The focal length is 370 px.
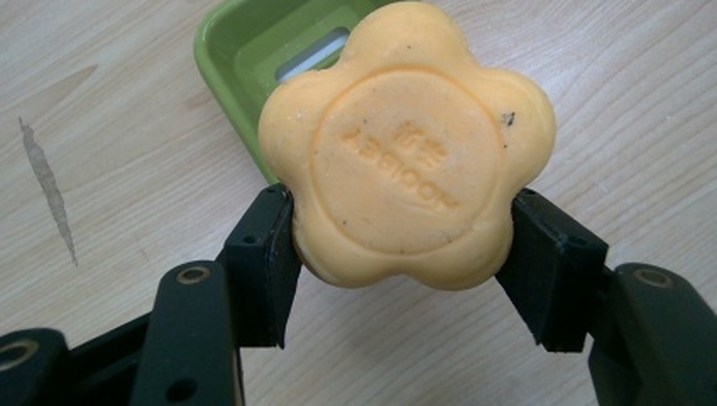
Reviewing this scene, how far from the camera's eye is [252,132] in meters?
0.144

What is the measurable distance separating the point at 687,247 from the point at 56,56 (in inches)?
13.30

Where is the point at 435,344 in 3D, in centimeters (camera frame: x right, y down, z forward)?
(3.4, 6.2, 16.2)

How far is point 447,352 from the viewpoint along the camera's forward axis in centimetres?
16.1

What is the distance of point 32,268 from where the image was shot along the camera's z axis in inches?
7.69

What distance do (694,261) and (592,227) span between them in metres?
0.041

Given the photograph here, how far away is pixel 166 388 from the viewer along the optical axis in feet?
0.149

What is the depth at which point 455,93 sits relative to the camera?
0.064 m

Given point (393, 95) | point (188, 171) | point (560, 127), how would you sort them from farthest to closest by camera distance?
point (188, 171)
point (560, 127)
point (393, 95)

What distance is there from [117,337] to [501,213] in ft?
0.238

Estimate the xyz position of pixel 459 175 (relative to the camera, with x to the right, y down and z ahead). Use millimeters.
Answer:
(18, -5, 66)

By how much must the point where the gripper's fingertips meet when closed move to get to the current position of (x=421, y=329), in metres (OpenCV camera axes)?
(0.018, 0.054, 0.053)

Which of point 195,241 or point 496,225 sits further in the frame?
point 195,241

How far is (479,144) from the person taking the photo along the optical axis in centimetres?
6.5

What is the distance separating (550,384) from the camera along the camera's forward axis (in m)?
0.154

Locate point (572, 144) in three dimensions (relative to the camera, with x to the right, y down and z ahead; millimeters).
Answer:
(98, -27, 167)

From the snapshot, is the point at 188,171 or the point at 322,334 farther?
the point at 188,171

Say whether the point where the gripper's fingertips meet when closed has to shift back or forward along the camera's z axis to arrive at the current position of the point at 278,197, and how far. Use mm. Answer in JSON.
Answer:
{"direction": "back", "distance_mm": 28}

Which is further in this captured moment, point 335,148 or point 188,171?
point 188,171

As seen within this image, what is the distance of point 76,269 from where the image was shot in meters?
0.191

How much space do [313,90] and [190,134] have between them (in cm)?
15.2

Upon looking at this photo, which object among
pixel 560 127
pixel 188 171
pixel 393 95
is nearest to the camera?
pixel 393 95

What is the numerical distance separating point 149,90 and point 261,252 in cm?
18.0

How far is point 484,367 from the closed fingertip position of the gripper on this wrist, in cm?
9.5

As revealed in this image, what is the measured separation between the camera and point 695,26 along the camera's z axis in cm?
16.8

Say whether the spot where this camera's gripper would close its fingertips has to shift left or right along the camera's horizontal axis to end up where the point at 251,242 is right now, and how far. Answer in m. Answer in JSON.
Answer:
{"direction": "left", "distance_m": 0.030}
